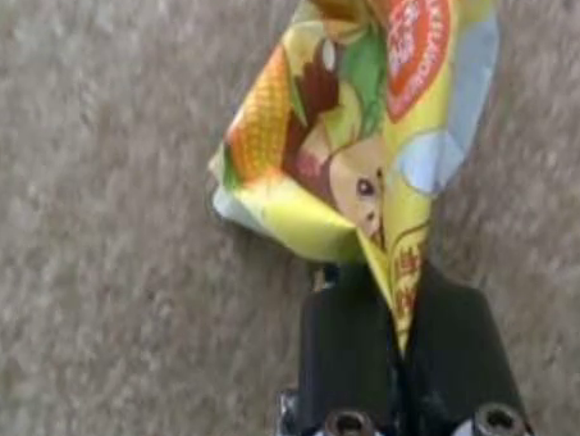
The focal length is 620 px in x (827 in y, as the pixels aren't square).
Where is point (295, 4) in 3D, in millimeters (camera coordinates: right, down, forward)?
(1, -36, 143)

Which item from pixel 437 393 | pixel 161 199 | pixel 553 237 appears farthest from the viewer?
pixel 161 199

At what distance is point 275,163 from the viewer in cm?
12.2

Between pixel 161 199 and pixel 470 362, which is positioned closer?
pixel 470 362

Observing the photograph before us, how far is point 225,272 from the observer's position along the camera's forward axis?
126mm

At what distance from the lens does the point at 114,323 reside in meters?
0.128

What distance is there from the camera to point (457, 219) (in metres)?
0.120

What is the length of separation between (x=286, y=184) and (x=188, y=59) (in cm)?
3.9

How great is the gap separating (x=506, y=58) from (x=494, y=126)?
1.2cm

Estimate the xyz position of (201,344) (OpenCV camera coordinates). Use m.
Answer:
(-0.017, 0.019, 0.123)

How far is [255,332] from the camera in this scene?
0.121 meters

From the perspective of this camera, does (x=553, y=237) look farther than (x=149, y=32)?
No

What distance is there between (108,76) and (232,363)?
0.061 meters

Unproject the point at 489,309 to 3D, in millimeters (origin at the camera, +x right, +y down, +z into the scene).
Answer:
(36, 12, 109)

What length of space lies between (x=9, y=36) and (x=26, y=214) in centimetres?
3.8

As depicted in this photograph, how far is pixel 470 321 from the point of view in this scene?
10.5 cm

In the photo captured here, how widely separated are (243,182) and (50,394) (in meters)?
0.051

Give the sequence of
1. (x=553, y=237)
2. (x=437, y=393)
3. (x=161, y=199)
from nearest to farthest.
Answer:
(x=437, y=393), (x=553, y=237), (x=161, y=199)

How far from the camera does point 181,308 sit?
126 millimetres

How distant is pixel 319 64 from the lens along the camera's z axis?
12.1 centimetres

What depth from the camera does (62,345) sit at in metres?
0.129

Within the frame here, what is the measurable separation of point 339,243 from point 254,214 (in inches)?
0.71
